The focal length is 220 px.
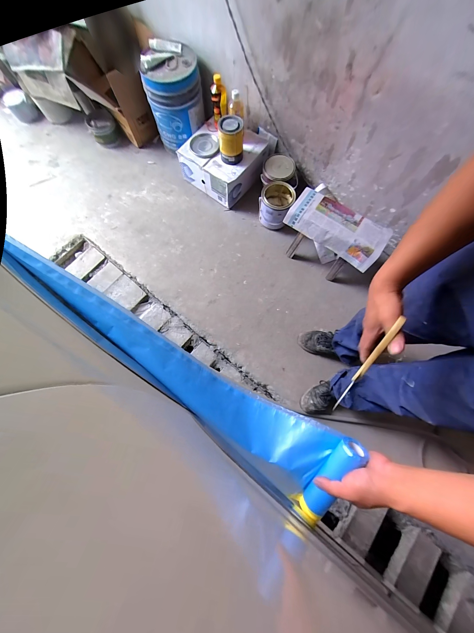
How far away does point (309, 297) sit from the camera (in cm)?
104.8

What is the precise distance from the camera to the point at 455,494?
10.31 inches

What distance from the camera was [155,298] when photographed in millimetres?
1046

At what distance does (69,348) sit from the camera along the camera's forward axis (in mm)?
446

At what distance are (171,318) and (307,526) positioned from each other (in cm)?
86.0

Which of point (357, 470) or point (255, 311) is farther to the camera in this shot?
point (255, 311)

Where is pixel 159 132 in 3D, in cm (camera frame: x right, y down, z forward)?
(-40.8, -97.2, 115.3)

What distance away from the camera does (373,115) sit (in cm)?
77.5

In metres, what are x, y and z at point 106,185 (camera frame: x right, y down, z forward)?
(-0.713, -0.713, 1.194)

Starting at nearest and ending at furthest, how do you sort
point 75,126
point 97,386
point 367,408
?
1. point 97,386
2. point 367,408
3. point 75,126

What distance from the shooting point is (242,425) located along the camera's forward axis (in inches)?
16.71

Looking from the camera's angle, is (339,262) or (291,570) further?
(339,262)

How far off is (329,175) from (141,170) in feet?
3.247

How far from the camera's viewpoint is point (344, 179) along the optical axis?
1.009 m

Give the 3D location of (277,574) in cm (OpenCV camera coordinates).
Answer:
(5.6, 35.0, 29.7)

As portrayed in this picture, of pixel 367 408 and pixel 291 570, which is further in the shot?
pixel 367 408

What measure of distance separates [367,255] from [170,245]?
889 millimetres

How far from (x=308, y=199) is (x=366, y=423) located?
0.938m

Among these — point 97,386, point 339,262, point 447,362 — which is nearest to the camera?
point 97,386

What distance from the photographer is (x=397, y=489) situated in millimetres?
299

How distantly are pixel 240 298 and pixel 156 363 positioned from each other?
685mm

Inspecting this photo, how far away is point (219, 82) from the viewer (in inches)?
34.19

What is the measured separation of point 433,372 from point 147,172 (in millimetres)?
1500
